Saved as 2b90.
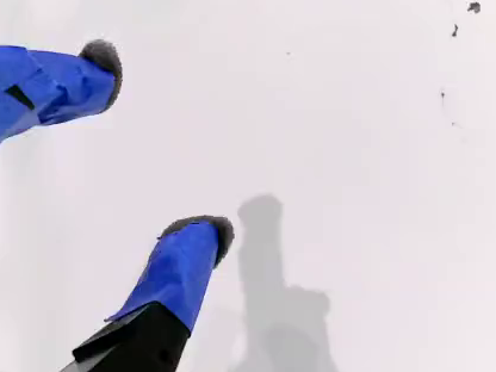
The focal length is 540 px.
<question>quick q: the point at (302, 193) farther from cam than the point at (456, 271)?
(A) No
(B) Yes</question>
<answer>B</answer>
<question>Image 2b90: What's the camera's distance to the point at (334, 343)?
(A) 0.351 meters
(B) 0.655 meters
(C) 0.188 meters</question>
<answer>C</answer>
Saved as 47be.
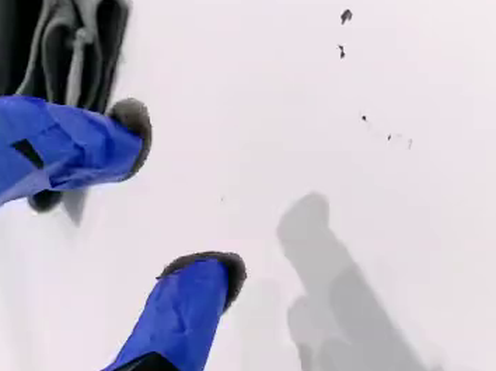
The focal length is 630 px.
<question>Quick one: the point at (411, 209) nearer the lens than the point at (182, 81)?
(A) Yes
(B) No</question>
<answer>A</answer>
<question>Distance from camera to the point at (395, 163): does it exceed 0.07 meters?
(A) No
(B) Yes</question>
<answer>B</answer>
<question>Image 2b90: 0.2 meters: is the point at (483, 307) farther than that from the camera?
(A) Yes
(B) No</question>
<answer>B</answer>
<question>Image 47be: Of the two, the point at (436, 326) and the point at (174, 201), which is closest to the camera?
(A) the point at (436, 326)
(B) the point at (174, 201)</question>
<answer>A</answer>
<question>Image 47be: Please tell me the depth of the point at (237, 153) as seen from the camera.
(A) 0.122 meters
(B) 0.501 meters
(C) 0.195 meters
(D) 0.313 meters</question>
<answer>C</answer>
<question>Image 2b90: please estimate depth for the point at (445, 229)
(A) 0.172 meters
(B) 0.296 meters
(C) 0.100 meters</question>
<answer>A</answer>
